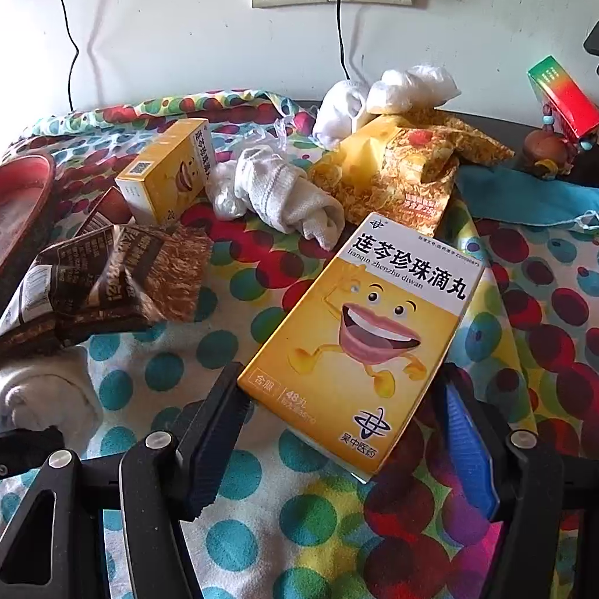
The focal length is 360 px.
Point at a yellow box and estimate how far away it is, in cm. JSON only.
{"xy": [346, 369], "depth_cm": 10.6}
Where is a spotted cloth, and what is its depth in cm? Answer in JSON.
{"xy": [301, 550], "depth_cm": 11.9}
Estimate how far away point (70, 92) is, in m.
0.391
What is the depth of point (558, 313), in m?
0.187
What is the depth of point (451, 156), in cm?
21.6
